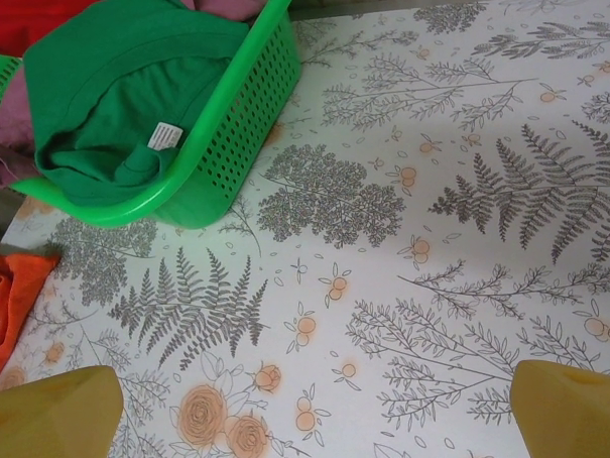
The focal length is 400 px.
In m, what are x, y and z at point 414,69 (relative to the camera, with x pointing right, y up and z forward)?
(0.092, 0.134, 0.329)

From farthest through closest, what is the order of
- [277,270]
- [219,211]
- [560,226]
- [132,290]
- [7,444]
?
[132,290] > [219,211] > [277,270] > [560,226] > [7,444]

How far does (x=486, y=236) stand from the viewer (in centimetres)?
25.1

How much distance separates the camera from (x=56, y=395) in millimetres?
75

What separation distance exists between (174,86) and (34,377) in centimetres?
28.8

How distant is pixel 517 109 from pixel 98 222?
0.300 meters

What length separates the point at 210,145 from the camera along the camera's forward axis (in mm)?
282

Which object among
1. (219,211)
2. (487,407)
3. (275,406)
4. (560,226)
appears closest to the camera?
(487,407)

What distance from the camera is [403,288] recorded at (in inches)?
10.20

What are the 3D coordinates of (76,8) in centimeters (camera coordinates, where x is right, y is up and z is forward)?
(-20.7, 19.9, 35.7)

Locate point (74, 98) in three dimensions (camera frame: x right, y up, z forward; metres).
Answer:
(-0.175, 0.099, 0.299)

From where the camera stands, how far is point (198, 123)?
0.833 feet

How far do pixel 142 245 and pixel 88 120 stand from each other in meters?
0.121

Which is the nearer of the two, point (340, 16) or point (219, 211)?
point (219, 211)

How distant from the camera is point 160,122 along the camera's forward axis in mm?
314

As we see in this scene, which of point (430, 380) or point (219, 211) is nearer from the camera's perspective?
point (430, 380)

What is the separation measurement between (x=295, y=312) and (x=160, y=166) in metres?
0.133

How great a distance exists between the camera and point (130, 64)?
12.42 inches

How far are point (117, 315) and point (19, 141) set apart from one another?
0.529 feet

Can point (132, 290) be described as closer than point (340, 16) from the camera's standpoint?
Yes

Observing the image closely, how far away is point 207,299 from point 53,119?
17.9cm

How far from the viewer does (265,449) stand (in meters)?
0.251

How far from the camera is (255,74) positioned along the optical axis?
0.998 feet
